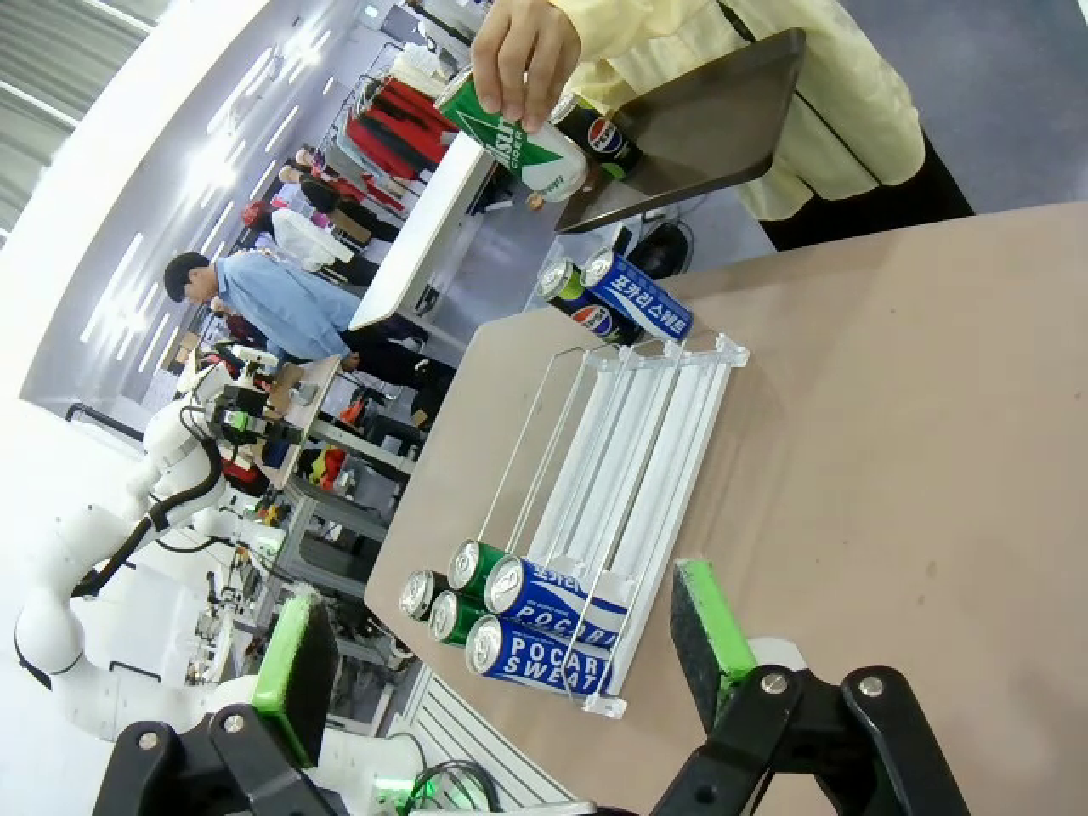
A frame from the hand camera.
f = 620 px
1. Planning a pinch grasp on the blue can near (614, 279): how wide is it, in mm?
My estimate is 47mm.
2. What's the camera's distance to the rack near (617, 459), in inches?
Around 27.0in.
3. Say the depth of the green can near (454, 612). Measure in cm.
55.5cm or so.
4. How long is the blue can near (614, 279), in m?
Best guess, 0.137m.
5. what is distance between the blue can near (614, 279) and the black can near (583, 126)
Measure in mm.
Looks like 178mm.
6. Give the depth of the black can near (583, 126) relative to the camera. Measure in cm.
Roughly 63.1cm from the viewpoint.
